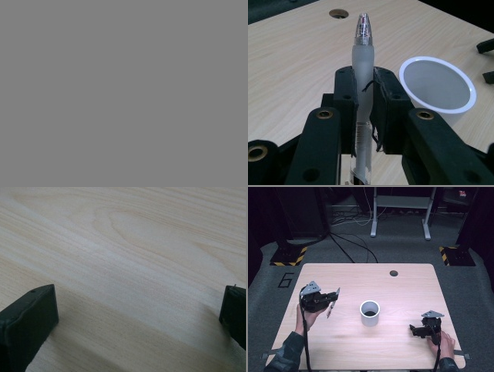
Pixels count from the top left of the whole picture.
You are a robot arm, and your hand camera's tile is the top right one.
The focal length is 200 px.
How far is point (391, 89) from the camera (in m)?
0.080
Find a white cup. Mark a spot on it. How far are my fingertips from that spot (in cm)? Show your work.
Where the fingertips would meet: pixel (363, 85), depth ≈ 11.2 cm
White cup: pixel (438, 86), depth ≈ 27.4 cm
Ahead = object depth - fingertip depth = 27.4 - 11.2 = 16.2 cm
Right of the fingertips ≈ 11.8 cm
Down from the fingertips ≈ 1.1 cm
Distance = √(ahead² + right² + down²) = √(16.2² + 11.8² + 1.1²) = 20.1 cm
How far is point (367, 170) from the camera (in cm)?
9.5
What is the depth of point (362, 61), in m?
0.090
